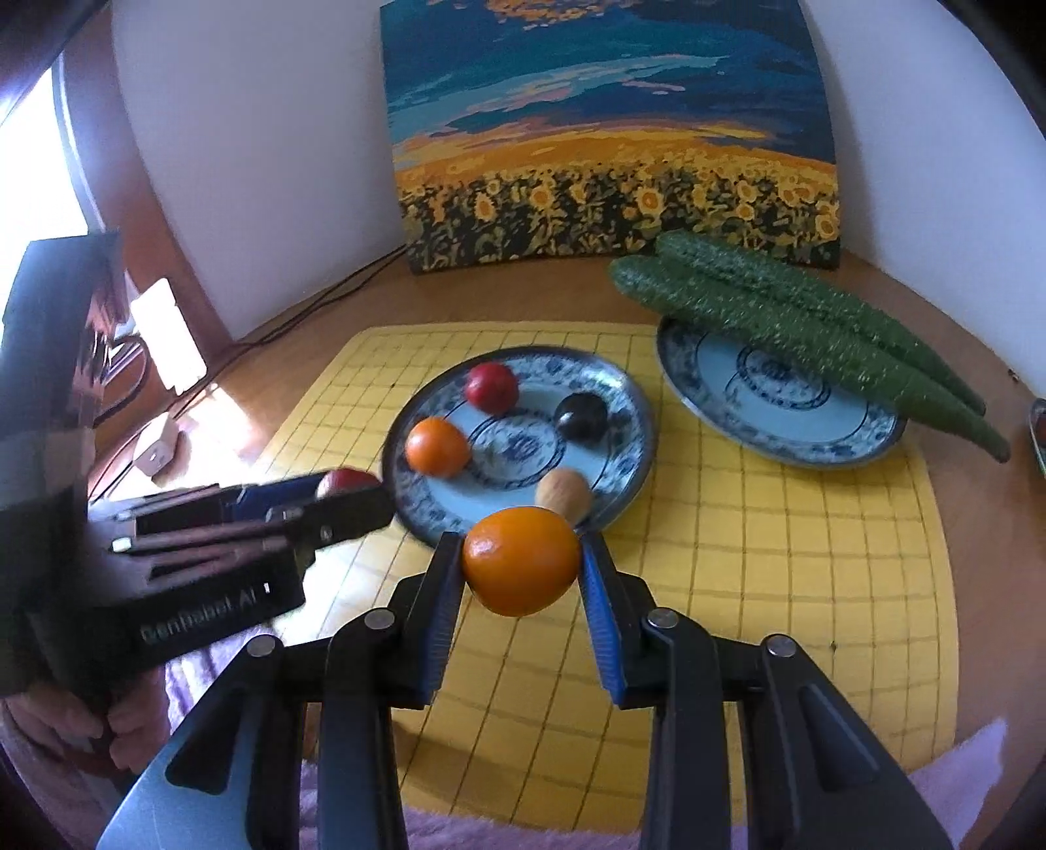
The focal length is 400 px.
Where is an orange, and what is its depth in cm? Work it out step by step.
Location: (522, 563)
Endpoints: (472, 591), (570, 526)
Apparent size = √((570 − 472)² + (591 − 526)²) = 118 px
Real size ≈ 3.3 cm
Depth = focal length × real size ÷ apparent size = 400 × 3.3 ÷ 118 = 11.2 cm
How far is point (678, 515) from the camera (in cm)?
17.8
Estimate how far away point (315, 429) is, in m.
0.274
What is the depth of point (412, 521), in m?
0.188
